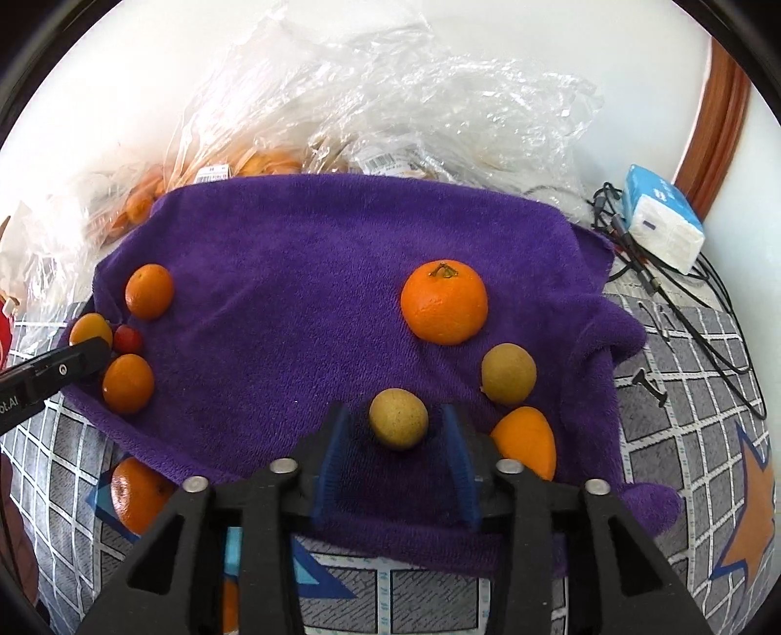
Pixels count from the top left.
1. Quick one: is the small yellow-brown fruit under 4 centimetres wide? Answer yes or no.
Yes.
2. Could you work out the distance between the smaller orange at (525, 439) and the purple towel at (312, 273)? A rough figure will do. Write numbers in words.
Fifteen centimetres.
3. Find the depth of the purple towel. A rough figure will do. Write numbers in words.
Eighteen centimetres.
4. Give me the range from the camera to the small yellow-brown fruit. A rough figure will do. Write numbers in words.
Eleven centimetres.
